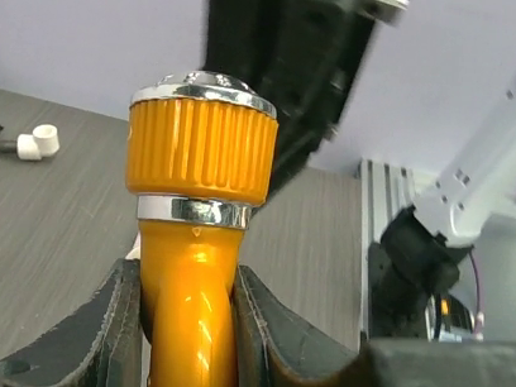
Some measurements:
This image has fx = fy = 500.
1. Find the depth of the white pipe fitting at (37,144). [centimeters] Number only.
73.3
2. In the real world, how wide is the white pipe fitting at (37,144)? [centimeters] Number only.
6.1
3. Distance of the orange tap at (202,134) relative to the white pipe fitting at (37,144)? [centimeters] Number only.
66.6
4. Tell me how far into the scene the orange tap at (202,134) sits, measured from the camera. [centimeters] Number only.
11.7
